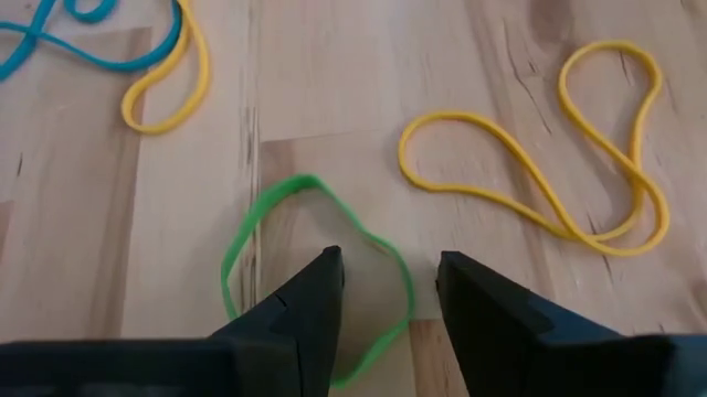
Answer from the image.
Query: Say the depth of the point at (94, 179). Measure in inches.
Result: 4.6 in
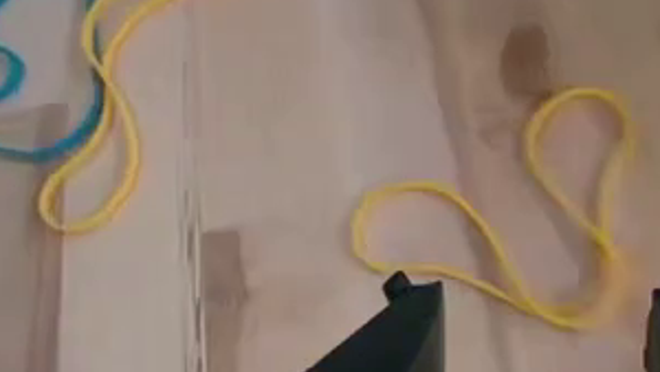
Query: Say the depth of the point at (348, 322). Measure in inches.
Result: 8.5 in
